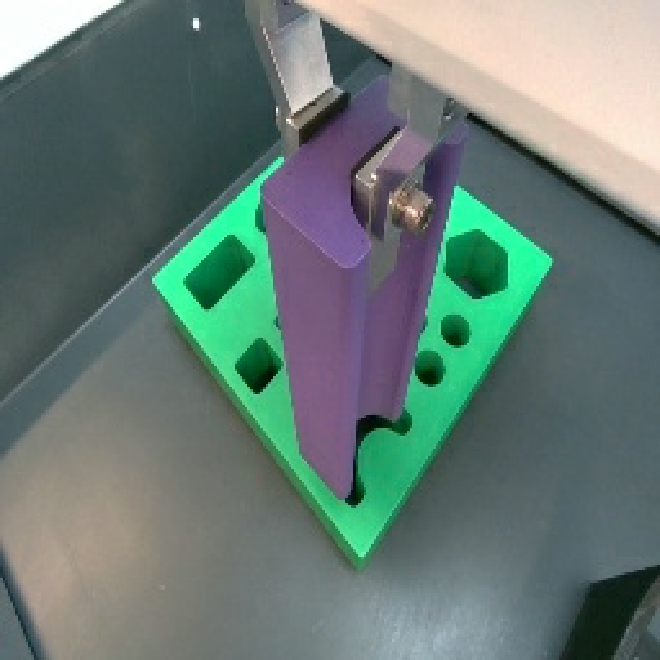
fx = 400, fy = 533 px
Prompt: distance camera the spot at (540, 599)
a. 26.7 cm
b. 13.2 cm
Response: a. 26.7 cm

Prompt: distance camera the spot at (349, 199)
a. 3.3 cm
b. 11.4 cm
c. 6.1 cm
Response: b. 11.4 cm

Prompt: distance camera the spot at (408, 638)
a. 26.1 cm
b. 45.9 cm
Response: a. 26.1 cm

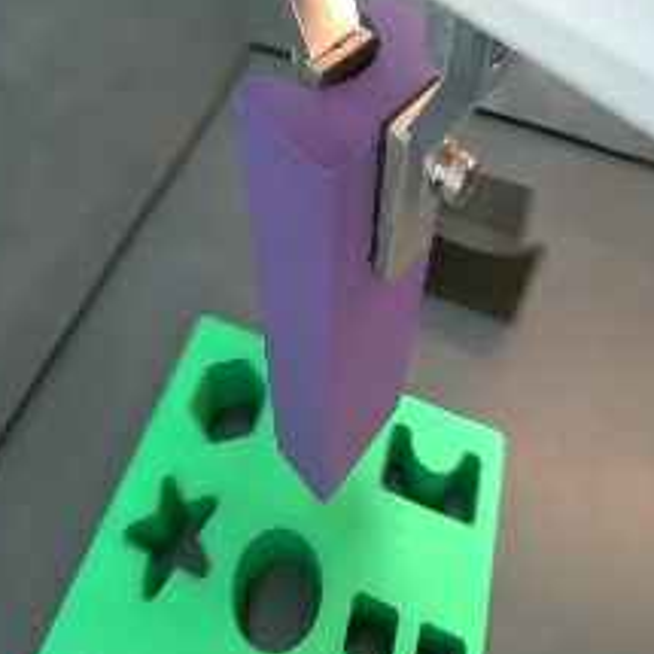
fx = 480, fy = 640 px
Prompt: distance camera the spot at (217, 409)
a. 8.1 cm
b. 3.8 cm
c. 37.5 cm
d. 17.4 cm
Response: c. 37.5 cm

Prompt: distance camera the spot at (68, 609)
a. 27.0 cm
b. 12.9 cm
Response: a. 27.0 cm

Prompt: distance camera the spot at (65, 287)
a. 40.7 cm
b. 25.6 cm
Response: a. 40.7 cm

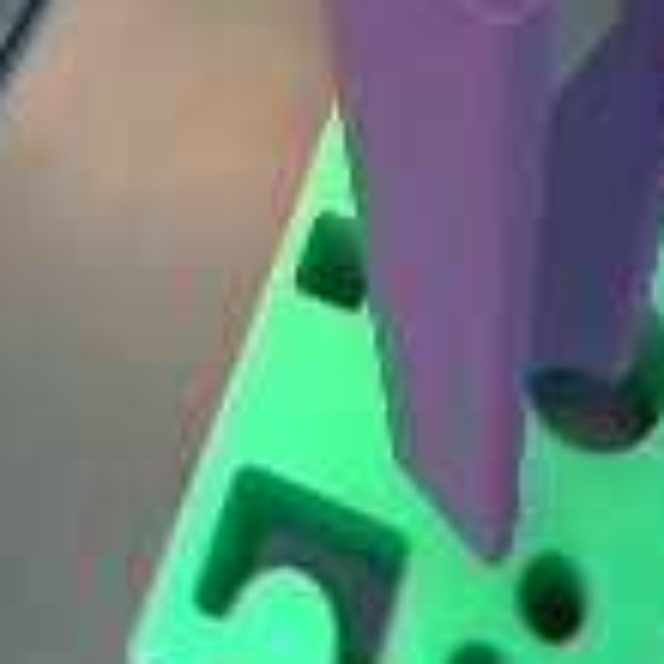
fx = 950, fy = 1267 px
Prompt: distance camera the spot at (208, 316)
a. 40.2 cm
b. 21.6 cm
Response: a. 40.2 cm

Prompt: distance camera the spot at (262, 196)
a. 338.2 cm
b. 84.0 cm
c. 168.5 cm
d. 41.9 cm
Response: d. 41.9 cm

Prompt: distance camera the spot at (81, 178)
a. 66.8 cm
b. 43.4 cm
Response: b. 43.4 cm

